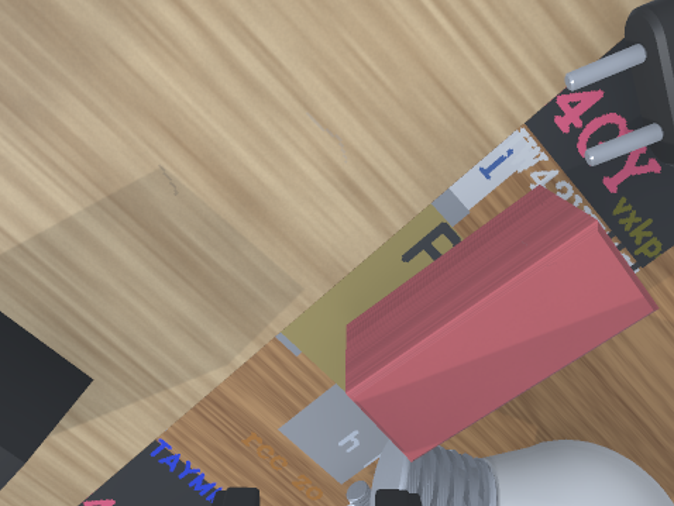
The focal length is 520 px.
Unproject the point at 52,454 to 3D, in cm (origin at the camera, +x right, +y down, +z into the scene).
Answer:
(-9.5, 6.7, 17.2)

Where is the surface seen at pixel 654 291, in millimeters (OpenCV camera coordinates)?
(89, 11, 147)

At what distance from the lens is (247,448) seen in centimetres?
16.9

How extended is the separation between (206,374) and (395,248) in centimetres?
7.0

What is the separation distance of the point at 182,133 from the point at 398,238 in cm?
6.4

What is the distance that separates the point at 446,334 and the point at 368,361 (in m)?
0.02

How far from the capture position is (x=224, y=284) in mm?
150

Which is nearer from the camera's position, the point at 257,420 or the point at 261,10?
the point at 261,10

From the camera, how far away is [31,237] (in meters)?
0.15

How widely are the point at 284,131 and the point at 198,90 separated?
0.94 inches

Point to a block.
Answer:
[489,322]

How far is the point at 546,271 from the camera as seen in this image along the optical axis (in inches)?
4.22

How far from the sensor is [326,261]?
14.7cm

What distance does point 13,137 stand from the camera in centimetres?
13.7

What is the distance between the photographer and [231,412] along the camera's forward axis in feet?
0.54

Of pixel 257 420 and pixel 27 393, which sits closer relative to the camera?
pixel 27 393

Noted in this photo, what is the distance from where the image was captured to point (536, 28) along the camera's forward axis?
126 millimetres
